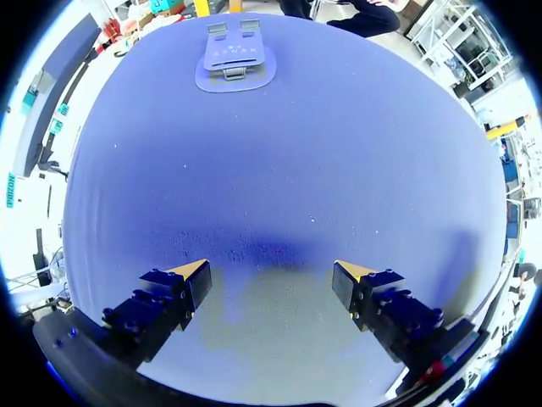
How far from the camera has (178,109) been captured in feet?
0.444

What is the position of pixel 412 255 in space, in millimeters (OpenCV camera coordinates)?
(146, 59, 136)

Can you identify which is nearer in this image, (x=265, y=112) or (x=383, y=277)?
(x=383, y=277)

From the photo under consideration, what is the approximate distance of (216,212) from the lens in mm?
129

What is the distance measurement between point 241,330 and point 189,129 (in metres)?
0.178

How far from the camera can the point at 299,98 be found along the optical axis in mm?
144

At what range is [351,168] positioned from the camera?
0.141m

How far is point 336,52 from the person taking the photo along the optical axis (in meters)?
0.157

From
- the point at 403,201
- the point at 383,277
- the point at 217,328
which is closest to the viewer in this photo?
the point at 383,277

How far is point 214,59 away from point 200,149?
9.1cm

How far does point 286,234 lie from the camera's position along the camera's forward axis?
131 mm

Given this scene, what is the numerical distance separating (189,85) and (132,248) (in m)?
0.165

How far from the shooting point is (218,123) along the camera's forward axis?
0.137 meters

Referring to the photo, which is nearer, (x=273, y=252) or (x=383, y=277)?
(x=383, y=277)

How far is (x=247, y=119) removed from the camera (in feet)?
0.455

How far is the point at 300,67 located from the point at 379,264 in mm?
209

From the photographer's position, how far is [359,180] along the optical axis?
140 millimetres

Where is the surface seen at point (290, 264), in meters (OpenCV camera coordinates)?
(0.013, 0.050, 0.128)

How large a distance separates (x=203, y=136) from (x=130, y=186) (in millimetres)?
83

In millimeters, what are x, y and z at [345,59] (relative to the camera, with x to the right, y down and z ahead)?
(89, -171, 157)

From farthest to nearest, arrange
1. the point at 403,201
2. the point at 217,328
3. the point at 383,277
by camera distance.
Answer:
the point at 403,201 > the point at 217,328 > the point at 383,277

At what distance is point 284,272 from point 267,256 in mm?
19

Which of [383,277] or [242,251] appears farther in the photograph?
[242,251]
